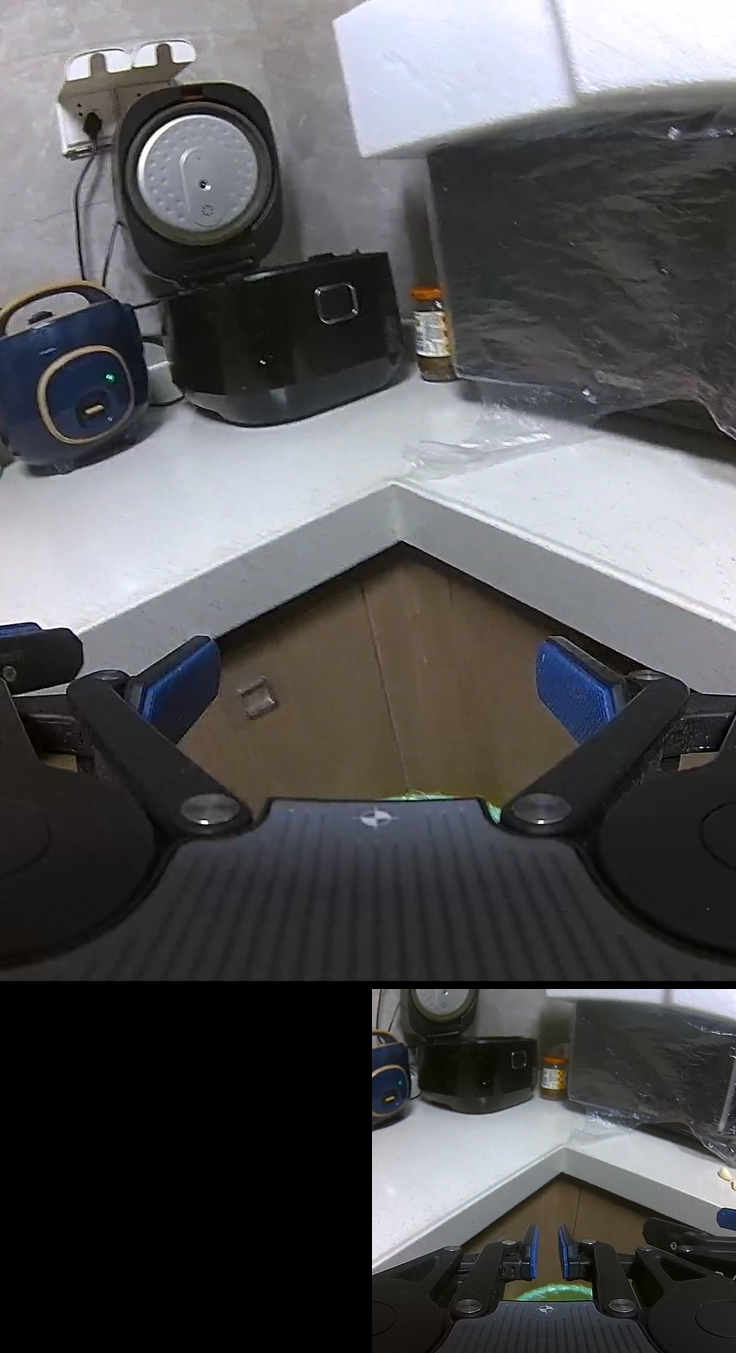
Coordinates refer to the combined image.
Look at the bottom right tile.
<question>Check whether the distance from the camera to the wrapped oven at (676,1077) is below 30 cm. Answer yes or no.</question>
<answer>no</answer>
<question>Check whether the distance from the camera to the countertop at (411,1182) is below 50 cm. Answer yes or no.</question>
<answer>yes</answer>
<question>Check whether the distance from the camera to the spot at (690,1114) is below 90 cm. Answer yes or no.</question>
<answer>yes</answer>
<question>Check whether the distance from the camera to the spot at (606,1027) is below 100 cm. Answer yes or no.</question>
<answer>yes</answer>
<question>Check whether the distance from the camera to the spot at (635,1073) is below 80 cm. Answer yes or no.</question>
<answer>yes</answer>
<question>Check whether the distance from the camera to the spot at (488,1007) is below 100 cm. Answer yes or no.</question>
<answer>yes</answer>
